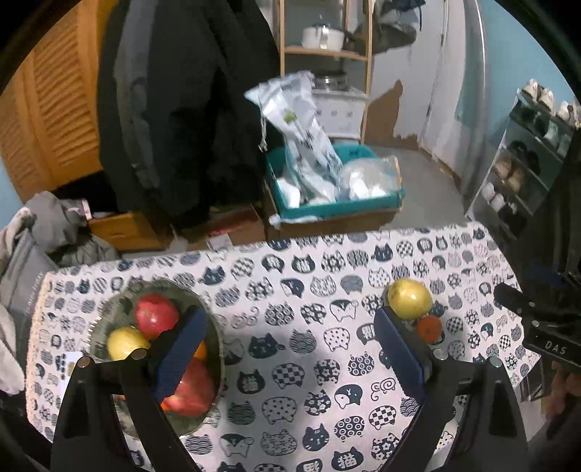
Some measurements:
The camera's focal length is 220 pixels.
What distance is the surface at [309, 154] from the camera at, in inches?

approx. 20 inches

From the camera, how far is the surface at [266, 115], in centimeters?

approx. 41 centimeters

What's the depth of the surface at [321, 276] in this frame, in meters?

approx. 0.36 meters

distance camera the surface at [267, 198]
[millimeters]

approx. 640 millimeters

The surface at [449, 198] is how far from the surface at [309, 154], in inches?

approx. 48 inches

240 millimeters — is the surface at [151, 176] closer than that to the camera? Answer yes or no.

no

